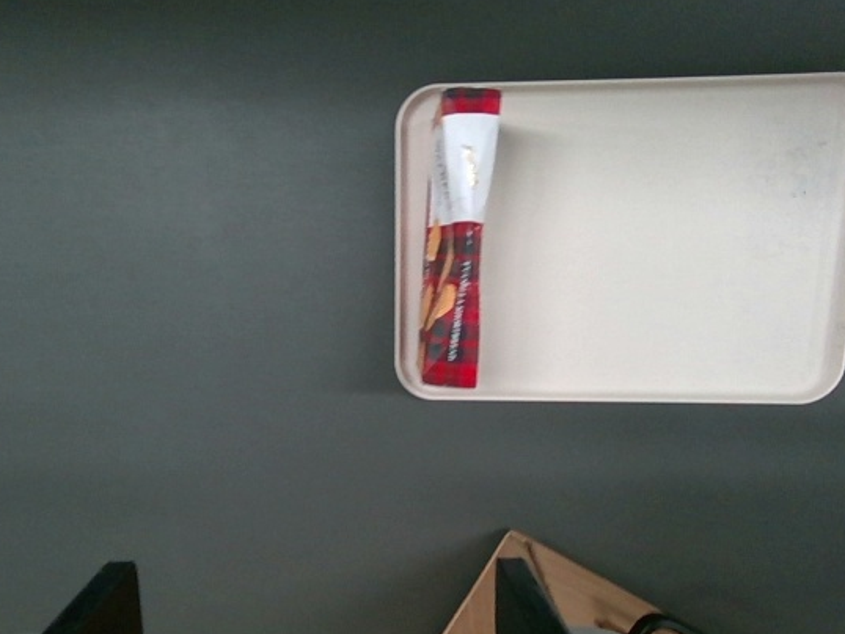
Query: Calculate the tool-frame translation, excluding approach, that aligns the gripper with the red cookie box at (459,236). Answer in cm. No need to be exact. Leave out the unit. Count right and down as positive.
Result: [9, -10]
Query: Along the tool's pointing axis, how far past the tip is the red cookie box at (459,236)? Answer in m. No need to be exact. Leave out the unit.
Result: 0.29
